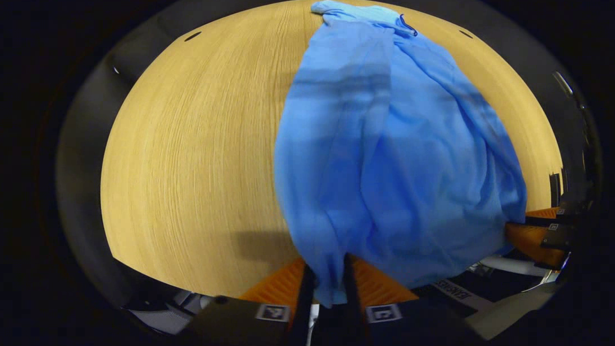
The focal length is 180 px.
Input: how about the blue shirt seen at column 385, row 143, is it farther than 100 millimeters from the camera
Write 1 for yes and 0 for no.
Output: 1
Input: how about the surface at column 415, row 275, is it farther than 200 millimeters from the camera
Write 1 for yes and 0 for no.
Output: 0
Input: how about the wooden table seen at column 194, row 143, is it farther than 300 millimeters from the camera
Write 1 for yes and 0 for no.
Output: 0
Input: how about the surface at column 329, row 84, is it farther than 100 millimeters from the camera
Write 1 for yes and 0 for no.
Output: 1
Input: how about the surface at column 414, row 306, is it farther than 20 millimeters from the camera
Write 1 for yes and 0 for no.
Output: 1
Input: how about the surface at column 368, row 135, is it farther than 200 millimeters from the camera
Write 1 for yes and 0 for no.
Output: 0
